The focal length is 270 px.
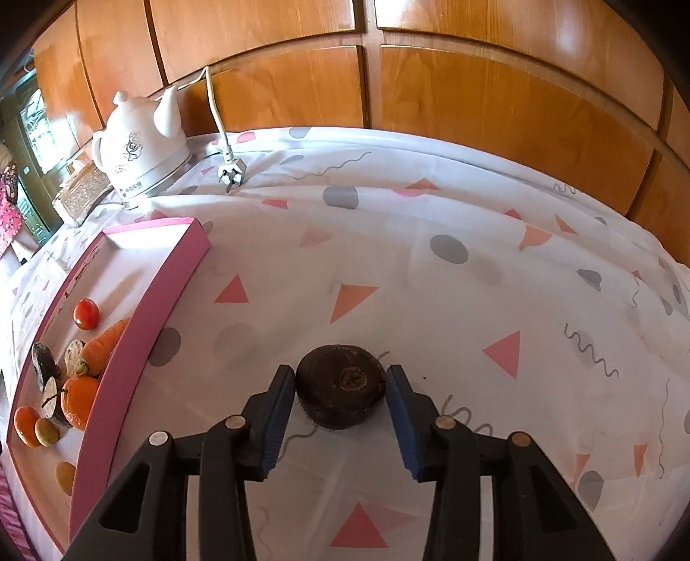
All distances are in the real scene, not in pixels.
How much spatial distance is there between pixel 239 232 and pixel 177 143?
0.857 feet

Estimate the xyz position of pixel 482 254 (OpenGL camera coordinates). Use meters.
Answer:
(0.107, 0.035, -0.175)

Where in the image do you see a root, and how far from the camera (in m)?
[341,391], 0.112 m

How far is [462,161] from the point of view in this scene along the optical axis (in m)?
0.239

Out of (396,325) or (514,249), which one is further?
(514,249)

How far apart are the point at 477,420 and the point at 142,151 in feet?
1.536

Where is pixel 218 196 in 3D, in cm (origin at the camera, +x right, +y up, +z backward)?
(-11.8, 10.3, -22.7)

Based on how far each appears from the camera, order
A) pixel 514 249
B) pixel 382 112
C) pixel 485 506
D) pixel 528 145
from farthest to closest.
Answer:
pixel 382 112
pixel 528 145
pixel 514 249
pixel 485 506

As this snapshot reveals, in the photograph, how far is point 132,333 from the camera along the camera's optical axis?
129 millimetres

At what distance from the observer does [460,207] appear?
17.9 cm

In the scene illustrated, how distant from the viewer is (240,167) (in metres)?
0.260

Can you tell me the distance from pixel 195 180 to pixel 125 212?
139 millimetres

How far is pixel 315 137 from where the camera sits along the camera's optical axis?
28.7 cm

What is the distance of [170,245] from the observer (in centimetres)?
20.7

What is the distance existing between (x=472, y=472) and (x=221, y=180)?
1.140ft

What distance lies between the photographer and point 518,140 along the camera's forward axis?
208 mm

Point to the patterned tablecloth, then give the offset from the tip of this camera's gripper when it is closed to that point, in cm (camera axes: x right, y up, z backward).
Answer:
(431, 281), offset (6.0, 5.0, -3.7)

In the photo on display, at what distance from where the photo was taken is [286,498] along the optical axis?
3.94 inches

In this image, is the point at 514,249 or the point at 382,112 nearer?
the point at 514,249
